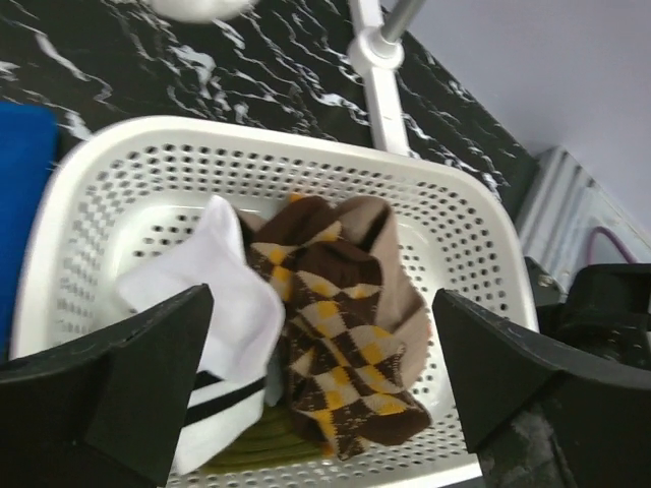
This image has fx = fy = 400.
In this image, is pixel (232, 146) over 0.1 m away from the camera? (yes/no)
yes
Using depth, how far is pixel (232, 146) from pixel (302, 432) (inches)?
8.1 in
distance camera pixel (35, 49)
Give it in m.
0.315 m
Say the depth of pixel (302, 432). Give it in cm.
27.4 cm
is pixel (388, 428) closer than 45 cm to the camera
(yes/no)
yes
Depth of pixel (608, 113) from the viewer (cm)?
51.0 cm
